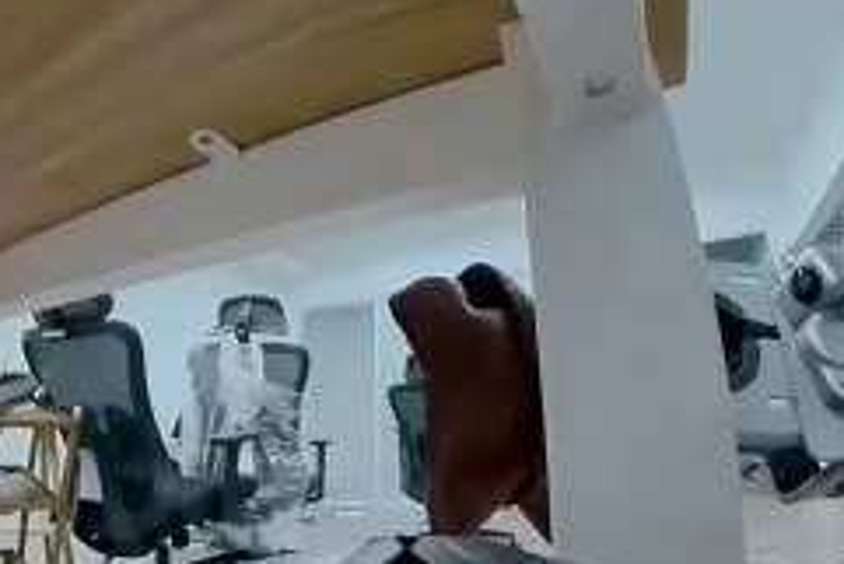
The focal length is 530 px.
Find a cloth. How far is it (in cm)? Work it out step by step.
Position in the image: (471, 394)
Endpoints: (456, 281), (498, 508)
Size in the image = √((498 - 456)² + (508 - 281)²) = 231 px
True size ≈ 8.9 cm
Depth = focal length · true size / size in the image = 530 · 8.9 / 231 = 20.4 cm
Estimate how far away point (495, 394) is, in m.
0.194
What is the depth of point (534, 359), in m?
0.199
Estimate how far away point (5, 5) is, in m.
0.147
